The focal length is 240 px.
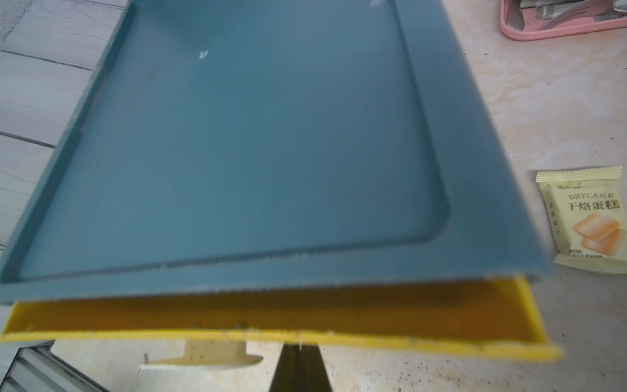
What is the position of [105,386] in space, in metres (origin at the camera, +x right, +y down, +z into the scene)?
(-0.290, 0.247, 0.305)

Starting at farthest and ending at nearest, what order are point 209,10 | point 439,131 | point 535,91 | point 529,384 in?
point 535,91 > point 529,384 > point 209,10 > point 439,131

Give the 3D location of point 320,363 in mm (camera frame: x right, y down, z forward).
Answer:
(2, 49, 73)

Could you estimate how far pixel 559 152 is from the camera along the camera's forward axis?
24.9 centimetres

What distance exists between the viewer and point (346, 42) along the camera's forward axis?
0.082 meters

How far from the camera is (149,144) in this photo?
0.097 m

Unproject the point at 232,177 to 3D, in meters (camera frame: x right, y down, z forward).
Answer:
(-0.026, -0.005, 0.073)

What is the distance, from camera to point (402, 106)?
0.215 feet

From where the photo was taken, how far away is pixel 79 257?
0.258ft

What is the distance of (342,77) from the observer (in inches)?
3.02

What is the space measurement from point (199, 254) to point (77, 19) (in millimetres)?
715

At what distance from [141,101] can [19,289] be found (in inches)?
3.32

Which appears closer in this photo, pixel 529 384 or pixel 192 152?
pixel 192 152

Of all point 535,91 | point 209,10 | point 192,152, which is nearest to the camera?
point 192,152

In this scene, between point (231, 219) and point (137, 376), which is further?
point (137, 376)

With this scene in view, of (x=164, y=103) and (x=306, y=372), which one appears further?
(x=164, y=103)

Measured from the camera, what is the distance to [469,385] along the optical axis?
19.7cm

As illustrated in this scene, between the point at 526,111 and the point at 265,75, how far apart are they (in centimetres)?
31.3

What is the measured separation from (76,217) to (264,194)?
85 millimetres

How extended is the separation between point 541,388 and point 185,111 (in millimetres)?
296

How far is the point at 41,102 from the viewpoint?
44.1 cm

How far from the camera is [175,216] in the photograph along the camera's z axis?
0.072m
